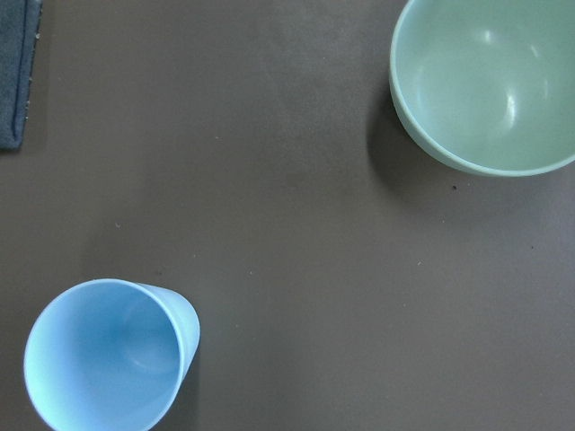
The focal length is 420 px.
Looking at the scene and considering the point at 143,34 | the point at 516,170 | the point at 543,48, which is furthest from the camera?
the point at 143,34

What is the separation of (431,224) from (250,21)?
0.644 feet

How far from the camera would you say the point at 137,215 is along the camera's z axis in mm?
290

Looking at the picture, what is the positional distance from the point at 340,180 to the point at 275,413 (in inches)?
6.39

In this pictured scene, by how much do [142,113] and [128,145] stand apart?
0.025m

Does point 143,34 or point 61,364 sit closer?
point 61,364

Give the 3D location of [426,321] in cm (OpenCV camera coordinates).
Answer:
(9.3, 7.3, 27.9)

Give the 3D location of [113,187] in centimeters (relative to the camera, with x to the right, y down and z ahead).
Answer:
(-12.3, -1.9, 29.2)

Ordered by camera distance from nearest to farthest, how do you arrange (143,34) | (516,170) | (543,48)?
1. (516,170)
2. (543,48)
3. (143,34)

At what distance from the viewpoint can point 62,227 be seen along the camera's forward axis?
28.9 centimetres

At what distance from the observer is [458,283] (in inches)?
11.11

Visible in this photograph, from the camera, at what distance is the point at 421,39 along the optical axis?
0.274 meters

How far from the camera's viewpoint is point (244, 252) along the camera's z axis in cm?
28.6

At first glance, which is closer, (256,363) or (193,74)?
(256,363)

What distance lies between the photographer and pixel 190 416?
0.901 feet

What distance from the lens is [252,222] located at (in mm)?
288

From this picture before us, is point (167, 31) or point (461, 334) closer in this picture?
point (461, 334)

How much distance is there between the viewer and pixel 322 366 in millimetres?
277

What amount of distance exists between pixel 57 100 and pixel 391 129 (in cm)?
24.1

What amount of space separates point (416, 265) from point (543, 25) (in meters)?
0.175

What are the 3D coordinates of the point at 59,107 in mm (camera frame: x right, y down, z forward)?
(-165, -77, 299)

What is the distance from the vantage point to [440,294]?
28.1cm

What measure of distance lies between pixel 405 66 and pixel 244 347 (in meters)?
0.213
